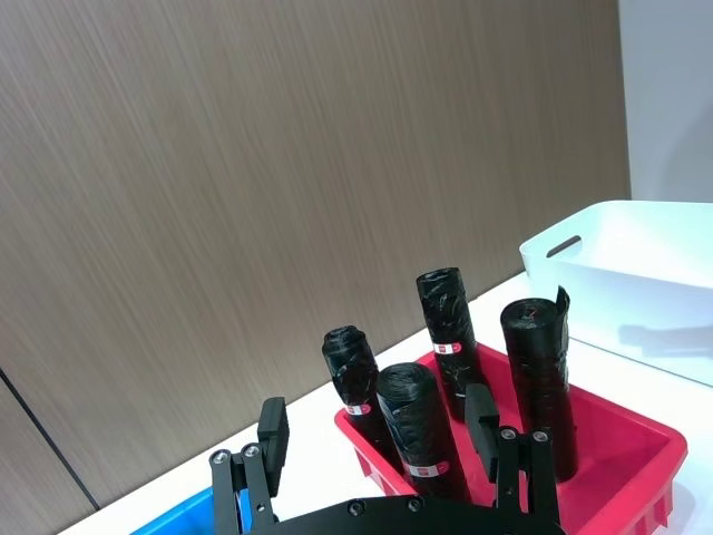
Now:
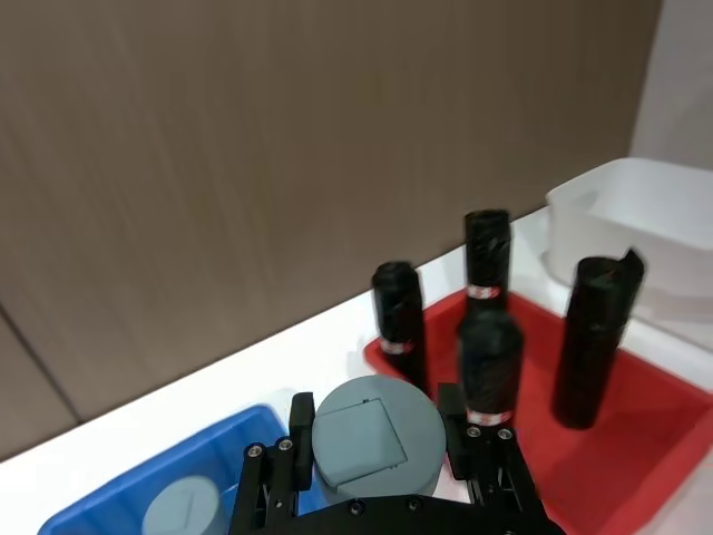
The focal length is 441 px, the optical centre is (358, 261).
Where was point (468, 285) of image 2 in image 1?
[433, 343]
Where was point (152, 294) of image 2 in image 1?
[155, 381]
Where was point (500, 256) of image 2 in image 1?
[455, 311]
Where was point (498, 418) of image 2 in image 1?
[435, 470]
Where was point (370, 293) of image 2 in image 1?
hidden
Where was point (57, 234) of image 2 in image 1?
[70, 335]
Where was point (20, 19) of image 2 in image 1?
[37, 172]
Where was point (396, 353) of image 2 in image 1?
[356, 416]
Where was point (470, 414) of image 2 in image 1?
[408, 466]
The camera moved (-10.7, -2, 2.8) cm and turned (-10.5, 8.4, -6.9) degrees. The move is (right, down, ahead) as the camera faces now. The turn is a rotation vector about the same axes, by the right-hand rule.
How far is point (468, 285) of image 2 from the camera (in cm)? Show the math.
Same point in image 1: (433, 343)
Lens distortion: small
With the camera's turn undone = (433, 343) rotated by (10.5, -8.4, 6.9) degrees = (362, 265)
Shift in x = 362 - 468 = -106 px
Pixels from centre = 362 - 358 = 4 px
Depth = (focal length · move right - pixels from centre · move ahead) / shift = (441 · (-10.7) - 4 · 2.8) / (-106) = (-4718.7 - 11.2) / (-106) = -4729.9 / (-106) = 44.6 cm
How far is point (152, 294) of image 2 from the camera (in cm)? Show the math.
Same point in image 1: (155, 381)
Lens distortion: small
With the camera's turn undone = (155, 381) rotated by (10.5, -8.4, 6.9) degrees = (69, 274)
Shift in x = 69 - 152 = -83 px
Pixels from centre = 69 - 358 = -289 px
Depth = (focal length · move right - pixels from centre · move ahead) / shift = (441 · (-10.7) - (-289) · 2.8) / (-83) = (-4718.7 - (-809.2)) / (-83) = -3909.5 / (-83) = 47.1 cm
